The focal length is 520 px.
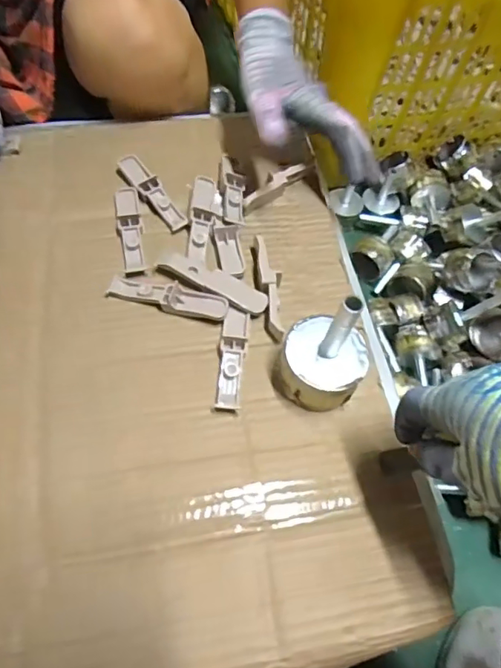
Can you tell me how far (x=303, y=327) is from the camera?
0.382m

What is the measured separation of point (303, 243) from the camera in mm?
483

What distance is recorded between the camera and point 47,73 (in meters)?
0.641

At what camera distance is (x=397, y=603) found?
0.333 m

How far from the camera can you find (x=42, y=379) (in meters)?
0.397

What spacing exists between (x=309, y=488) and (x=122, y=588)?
0.451 ft

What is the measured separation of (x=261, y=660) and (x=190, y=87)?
52.8cm

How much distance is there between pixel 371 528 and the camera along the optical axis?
1.167 ft

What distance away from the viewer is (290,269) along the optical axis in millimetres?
470

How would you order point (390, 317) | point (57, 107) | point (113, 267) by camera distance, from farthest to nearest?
point (390, 317), point (57, 107), point (113, 267)

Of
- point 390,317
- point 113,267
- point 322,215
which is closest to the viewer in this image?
point 113,267

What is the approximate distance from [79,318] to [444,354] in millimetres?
513

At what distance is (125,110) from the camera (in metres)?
0.572

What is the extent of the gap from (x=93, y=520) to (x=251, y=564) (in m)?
0.108

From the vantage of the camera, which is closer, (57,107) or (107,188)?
(107,188)

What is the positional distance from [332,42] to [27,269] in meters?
0.509

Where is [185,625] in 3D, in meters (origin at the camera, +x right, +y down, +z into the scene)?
(-0.039, 0.177, 0.319)

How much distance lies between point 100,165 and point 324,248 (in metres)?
0.230

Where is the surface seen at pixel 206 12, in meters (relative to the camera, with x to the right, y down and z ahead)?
(-0.059, -0.434, 0.701)

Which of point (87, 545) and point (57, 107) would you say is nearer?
point (87, 545)

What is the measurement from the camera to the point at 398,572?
0.343m

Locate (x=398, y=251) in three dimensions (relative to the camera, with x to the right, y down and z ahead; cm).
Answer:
(22.9, -12.7, 80.9)
